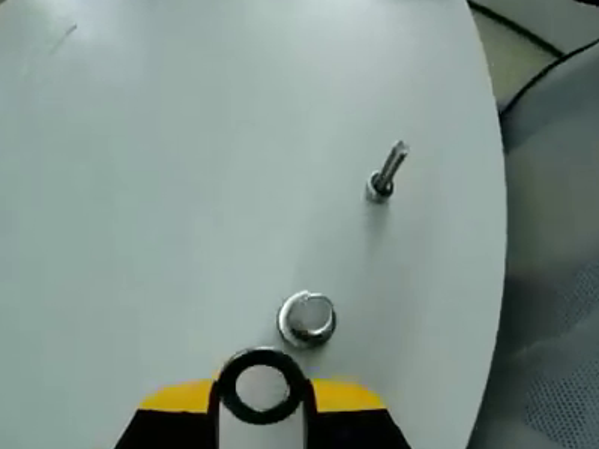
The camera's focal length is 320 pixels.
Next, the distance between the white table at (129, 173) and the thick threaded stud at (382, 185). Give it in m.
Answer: Somewhere around 0.200 metres.
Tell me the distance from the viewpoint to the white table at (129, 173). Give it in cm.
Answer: The depth is 23.7 centimetres.
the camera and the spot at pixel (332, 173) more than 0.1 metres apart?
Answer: Yes.
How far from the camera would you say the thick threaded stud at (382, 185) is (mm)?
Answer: I'd say 217 millimetres.
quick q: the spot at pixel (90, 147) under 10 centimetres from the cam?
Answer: No.
